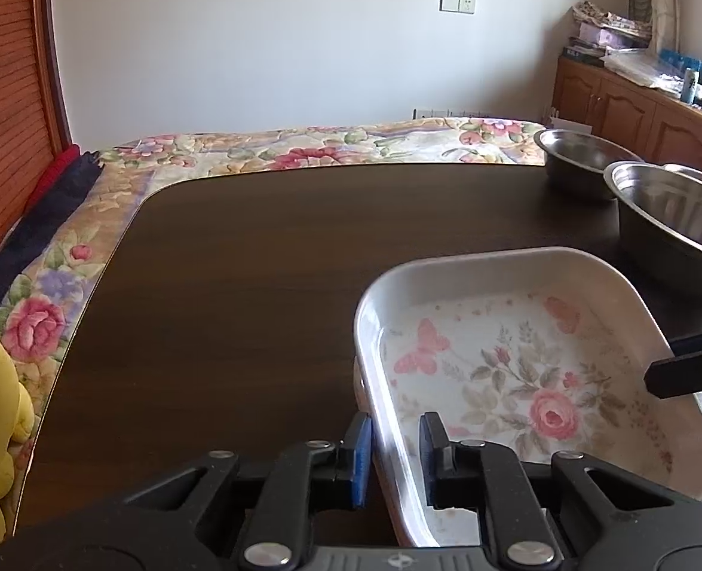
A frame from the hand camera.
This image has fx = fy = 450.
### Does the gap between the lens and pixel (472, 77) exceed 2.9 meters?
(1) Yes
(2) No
(2)

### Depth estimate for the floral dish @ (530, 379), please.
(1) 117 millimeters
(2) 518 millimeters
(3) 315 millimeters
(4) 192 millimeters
(4)

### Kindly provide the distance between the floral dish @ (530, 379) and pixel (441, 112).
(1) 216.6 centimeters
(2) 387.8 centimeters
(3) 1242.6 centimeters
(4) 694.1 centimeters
(1)

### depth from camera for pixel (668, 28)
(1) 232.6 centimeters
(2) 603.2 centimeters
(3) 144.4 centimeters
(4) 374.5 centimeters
(3)

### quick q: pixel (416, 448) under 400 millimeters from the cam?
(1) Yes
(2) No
(1)

